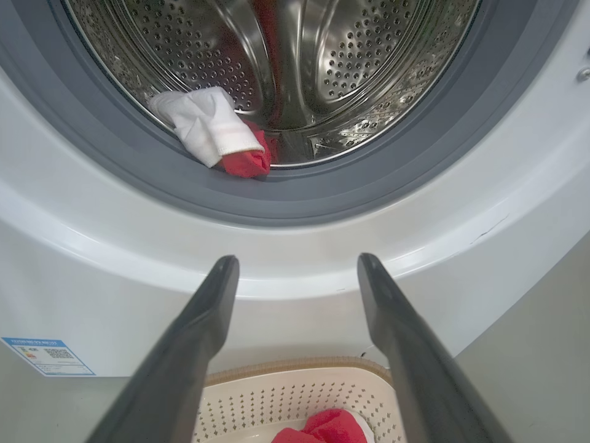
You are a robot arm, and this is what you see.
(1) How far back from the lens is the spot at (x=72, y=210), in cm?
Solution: Approx. 22.2 centimeters
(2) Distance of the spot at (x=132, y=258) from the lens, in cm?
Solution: Approx. 25.6 centimeters
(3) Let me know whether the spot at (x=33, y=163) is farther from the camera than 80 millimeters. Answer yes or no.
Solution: Yes
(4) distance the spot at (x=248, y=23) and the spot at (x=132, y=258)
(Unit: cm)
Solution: Approx. 37.8 centimeters
